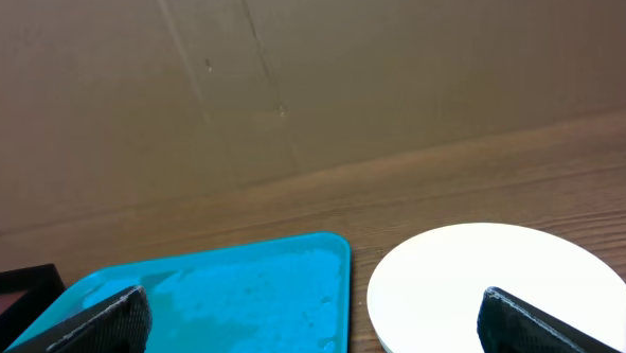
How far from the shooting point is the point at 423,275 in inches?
12.87

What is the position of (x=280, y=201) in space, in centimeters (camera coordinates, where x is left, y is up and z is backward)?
(5.5, -4.3, -58.2)

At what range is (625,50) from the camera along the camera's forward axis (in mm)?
497

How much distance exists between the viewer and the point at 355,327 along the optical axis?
12.15 inches

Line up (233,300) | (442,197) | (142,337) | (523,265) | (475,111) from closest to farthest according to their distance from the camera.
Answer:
(142,337) < (523,265) < (233,300) < (442,197) < (475,111)

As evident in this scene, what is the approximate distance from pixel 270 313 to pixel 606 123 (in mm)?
543

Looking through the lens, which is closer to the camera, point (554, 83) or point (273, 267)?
point (273, 267)

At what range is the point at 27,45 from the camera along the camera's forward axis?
0.642m

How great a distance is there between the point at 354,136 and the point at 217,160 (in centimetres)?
27.4

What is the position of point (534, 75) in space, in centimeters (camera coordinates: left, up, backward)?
(-34.4, 15.6, -53.0)

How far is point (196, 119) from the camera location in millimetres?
652

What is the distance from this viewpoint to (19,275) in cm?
53.0

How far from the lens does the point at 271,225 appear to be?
0.520 meters

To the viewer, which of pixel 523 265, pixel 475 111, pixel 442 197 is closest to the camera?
pixel 523 265

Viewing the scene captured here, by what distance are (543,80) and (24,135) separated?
3.281 ft

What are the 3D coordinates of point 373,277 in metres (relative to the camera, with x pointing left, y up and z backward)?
(-0.055, -0.092, -0.314)

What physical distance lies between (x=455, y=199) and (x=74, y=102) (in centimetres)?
72.1

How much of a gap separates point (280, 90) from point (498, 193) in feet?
1.248

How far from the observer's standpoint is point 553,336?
0.066m

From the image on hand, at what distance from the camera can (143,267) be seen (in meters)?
0.491

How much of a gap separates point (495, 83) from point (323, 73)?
27.5cm

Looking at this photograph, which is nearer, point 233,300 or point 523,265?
point 523,265

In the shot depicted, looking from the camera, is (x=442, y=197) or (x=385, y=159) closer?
(x=442, y=197)
